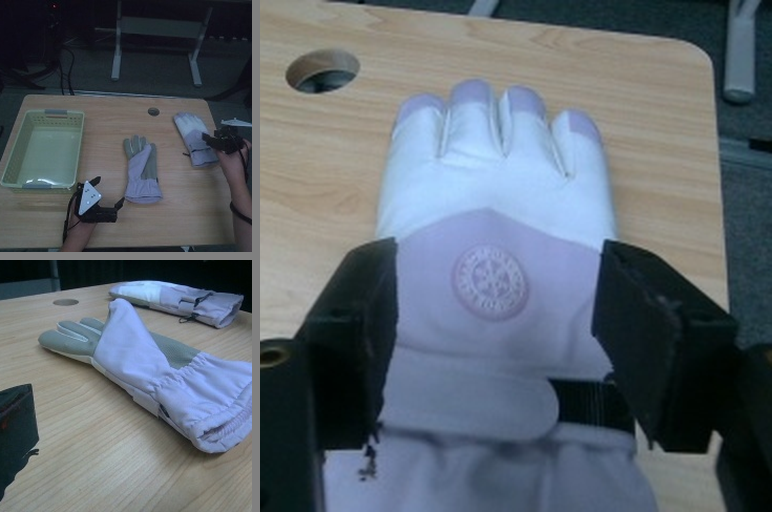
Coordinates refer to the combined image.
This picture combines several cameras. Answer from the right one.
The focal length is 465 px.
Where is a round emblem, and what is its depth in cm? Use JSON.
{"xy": [491, 265], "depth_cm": 17.6}
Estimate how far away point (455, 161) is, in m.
0.205
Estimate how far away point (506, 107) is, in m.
0.236
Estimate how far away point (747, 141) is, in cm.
108.4
